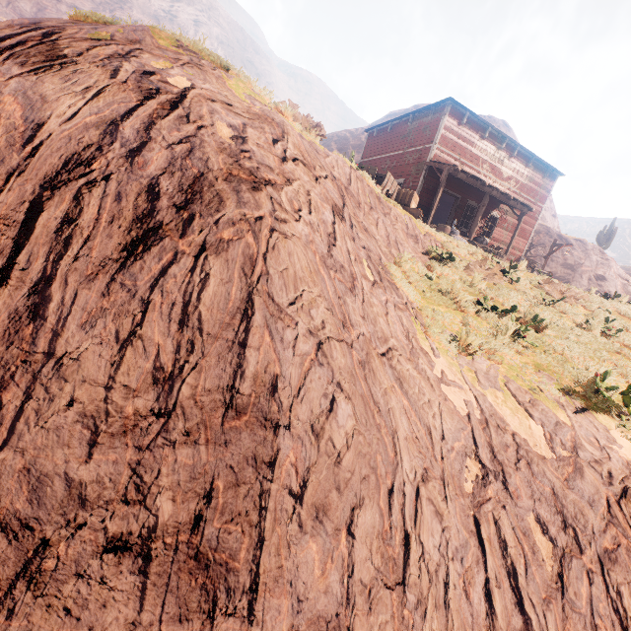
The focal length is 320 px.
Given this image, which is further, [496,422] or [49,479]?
[496,422]

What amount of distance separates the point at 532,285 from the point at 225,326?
11.5 m

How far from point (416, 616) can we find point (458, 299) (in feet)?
16.7

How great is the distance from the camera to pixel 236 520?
2066 millimetres

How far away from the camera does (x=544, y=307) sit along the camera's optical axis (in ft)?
26.2

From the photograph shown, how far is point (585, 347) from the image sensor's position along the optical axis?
6.02m

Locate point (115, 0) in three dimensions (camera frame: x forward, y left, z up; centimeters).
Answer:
(6519, 4125, 6509)

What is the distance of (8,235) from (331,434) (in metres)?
2.85

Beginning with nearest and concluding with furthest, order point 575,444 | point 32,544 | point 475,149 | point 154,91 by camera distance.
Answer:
point 32,544 < point 154,91 < point 575,444 < point 475,149

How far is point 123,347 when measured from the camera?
214cm

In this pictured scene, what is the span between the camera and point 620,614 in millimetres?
2762

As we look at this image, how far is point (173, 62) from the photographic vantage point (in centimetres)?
419

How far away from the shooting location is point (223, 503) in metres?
2.06

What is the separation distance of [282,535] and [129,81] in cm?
431

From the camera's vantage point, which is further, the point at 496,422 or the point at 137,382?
the point at 496,422

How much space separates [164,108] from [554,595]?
5.69m

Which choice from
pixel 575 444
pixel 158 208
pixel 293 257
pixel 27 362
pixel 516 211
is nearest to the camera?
pixel 27 362

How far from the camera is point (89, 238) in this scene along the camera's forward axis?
2.35 meters

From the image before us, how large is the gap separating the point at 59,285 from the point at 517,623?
4414mm

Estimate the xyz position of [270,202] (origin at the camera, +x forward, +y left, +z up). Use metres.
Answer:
(3.03, 0.43, 1.09)

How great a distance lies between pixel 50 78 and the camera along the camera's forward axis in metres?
3.05

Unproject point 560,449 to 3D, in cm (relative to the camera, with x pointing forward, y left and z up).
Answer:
(367, -285, -155)

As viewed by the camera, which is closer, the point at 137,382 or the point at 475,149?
the point at 137,382
